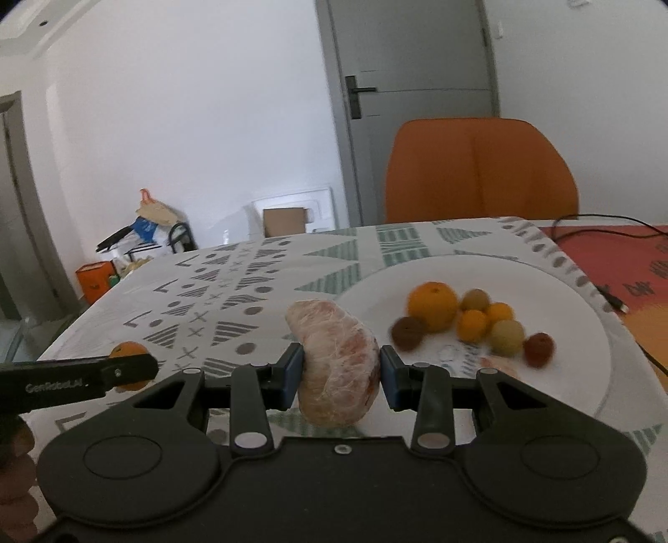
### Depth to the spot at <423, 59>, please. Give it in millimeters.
It's about 1290 millimeters away.

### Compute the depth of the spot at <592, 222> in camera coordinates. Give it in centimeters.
Maybe 42.1 centimeters.

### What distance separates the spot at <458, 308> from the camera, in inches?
Depth: 9.3 inches.

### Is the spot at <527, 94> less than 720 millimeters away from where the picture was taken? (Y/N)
N

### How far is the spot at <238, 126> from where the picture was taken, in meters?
Depth: 1.534 meters.

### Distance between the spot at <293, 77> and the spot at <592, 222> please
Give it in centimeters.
I'd say 153.8 centimeters.

